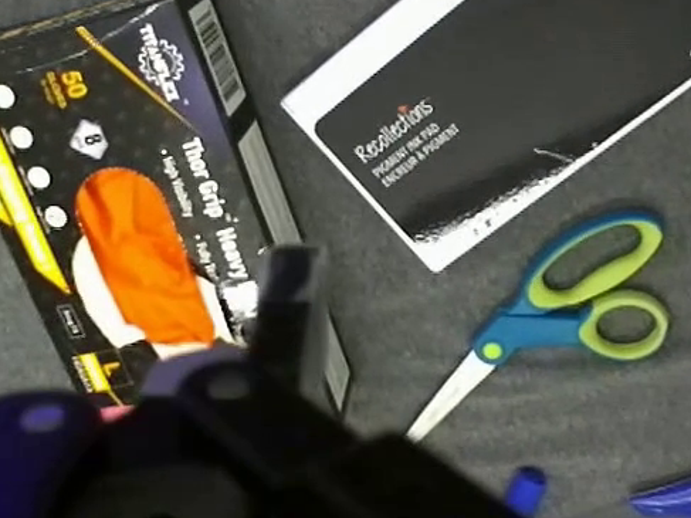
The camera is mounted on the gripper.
Relative to the camera, the green-and-blue scissors at (x=534, y=328) sits at a depth of 57.0 cm.
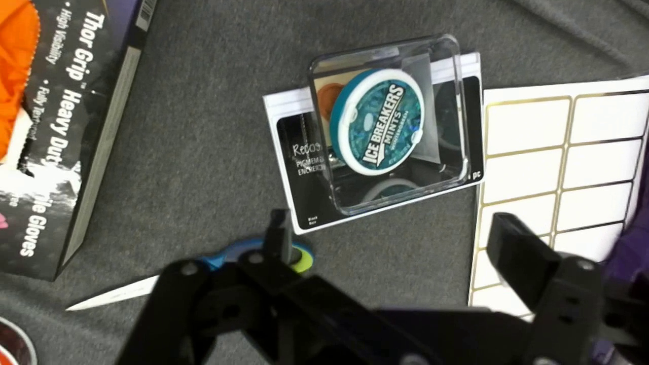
Relative to the camera, the packet at (x=307, y=193) sits at a depth of 32.5 cm.
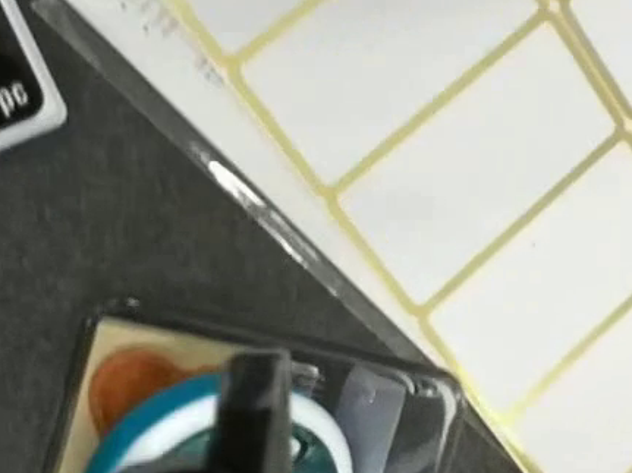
Relative to the camera, the teal tub at (x=323, y=467) sits at a depth of 29.6 cm.
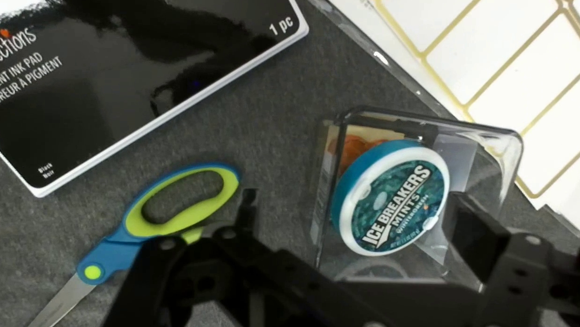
Relative to the camera, the mint tin at (x=394, y=206) sits at a depth of 20.8 cm.
